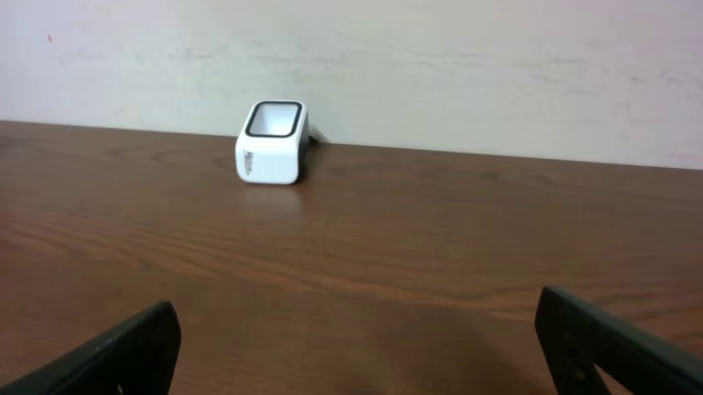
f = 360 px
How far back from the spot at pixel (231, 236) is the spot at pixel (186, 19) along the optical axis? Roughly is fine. 16 centimetres
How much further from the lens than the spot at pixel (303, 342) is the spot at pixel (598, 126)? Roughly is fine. 25 centimetres
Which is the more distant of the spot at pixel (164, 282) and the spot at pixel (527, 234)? the spot at pixel (527, 234)
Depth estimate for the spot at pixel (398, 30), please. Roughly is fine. 52 centimetres
